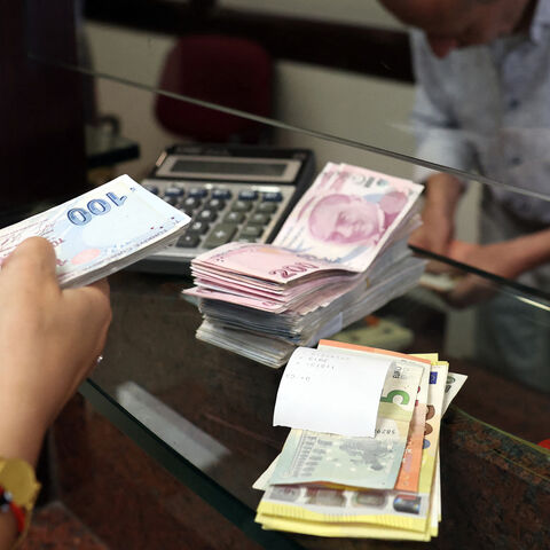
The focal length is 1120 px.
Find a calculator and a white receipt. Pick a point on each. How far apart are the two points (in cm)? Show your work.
Calculator: at (225, 196), depth ≈ 77.0 cm
White receipt: at (331, 392), depth ≈ 57.4 cm
Offset in the image plane ≈ 13.1 cm
Depth offset = 77.0 - 57.4 = 19.6 cm
Total distance = √(offset in the image plane² + depth offset²) = √(13.1² + 19.6²) = 23.6 cm
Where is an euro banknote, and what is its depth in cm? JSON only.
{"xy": [356, 449], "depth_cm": 55.4}
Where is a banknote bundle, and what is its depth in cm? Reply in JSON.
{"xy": [312, 266], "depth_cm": 65.5}
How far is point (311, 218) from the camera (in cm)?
73.3
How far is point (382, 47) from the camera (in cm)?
68.9
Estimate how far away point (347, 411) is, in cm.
56.8
